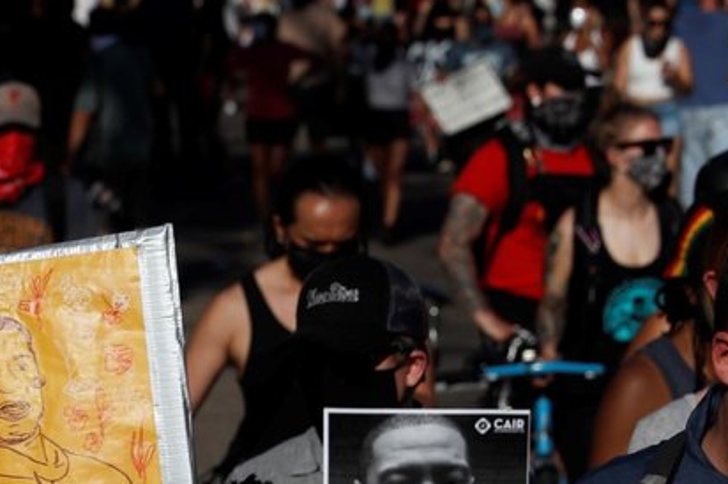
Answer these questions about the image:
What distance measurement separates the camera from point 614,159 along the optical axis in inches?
324

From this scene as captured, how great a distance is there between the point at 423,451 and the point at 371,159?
14110mm

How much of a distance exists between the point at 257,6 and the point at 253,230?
23.7 metres

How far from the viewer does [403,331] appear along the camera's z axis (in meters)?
5.02

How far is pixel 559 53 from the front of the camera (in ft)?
35.1

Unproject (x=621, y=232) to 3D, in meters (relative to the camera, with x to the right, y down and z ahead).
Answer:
(0.88, -0.03, 7.98)

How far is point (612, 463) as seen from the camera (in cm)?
386

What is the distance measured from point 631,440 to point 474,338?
1043cm

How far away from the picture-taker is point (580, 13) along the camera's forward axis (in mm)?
23200

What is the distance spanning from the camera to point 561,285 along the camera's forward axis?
319 inches

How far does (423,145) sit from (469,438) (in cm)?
2284

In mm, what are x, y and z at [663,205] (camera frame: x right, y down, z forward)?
(1049, -129, 8187)

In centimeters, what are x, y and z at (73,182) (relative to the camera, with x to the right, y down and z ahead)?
(-116, -23, 951)

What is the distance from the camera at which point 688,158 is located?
14628 mm

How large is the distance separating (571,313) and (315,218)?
6.06 feet

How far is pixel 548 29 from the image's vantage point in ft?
115

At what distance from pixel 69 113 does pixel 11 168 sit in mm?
8153

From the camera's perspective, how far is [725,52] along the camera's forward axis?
1477 cm
